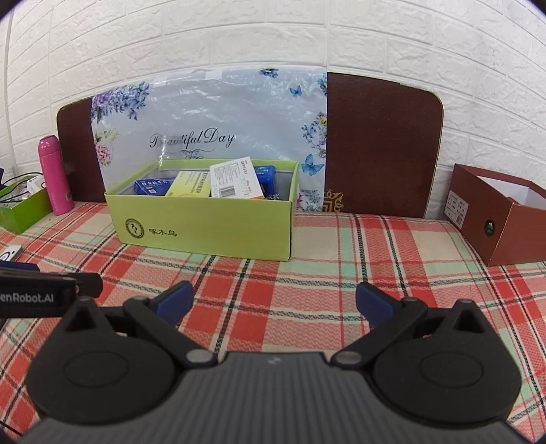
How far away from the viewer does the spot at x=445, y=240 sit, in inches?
Approximately 13.9 in.
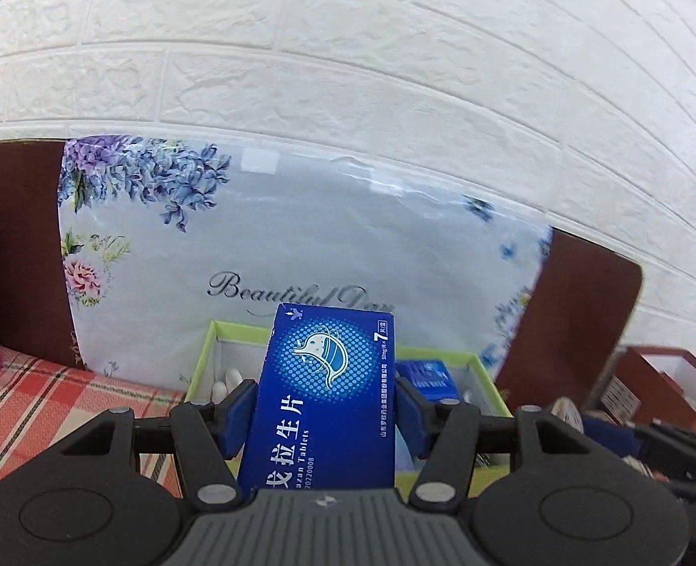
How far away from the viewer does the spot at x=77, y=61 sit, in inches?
Approximately 9.1 in.
